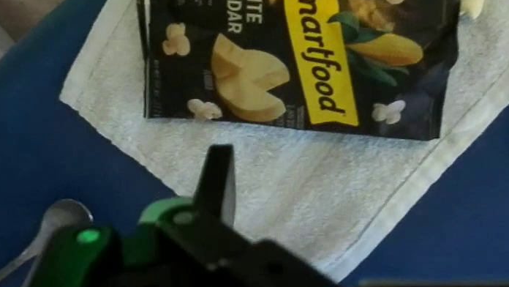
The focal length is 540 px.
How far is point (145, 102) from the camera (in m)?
0.341
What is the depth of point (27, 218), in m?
0.377
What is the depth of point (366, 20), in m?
0.282
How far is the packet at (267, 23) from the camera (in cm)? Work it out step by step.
Actual size ≈ 18.3 cm
Opposite edges: (138, 16), (457, 34)
Size in pixels = √((457 - 138)² + (34 - 16)²) = 320 px
Depth = focal length · actual size / size in pixels = 540 · 18.3 / 320 = 30.9 cm
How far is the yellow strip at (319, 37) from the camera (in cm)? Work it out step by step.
Actual size ≈ 2.8 cm
Opposite edges: (290, 42), (342, 34)
Size in pixels = √((342 - 290)² + (42 - 34)²) = 53 px
Depth = focal length · actual size / size in pixels = 540 · 2.8 / 53 = 28.5 cm
